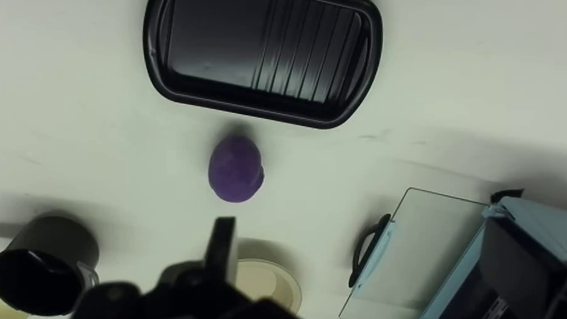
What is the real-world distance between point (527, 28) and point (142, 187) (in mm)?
509

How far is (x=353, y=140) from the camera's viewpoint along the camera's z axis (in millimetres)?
596

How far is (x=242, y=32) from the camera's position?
505mm

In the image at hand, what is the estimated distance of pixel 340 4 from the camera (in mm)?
491

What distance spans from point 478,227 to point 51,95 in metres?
0.61

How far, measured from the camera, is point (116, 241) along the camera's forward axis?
0.65 m

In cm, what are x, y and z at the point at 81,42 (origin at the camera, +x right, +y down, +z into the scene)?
(-22.3, -13.0, 50.3)

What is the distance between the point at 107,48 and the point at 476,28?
1.375 feet

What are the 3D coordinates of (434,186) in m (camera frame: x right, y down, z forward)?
(0.210, 0.038, 0.642)

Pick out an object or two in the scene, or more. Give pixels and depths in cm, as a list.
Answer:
- door (427, 249): 69.9 cm

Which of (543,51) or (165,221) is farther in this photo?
(165,221)

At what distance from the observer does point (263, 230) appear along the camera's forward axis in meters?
0.66

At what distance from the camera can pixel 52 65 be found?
1.681ft

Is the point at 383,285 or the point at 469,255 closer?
the point at 469,255

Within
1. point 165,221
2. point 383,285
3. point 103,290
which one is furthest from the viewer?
point 383,285

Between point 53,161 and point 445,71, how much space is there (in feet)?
1.64

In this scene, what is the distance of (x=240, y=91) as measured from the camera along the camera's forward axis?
538mm

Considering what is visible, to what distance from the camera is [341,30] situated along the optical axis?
0.51 metres
